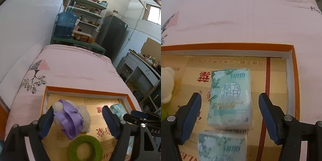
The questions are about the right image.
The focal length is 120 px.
Can you tell whether the green tissue pack near [230, 96] is broader than 3cm? True or false? -> True
Which is nearest the camera out of the shallow orange-rimmed box near [221, 46] and the green tissue pack near [230, 96]? -> The green tissue pack
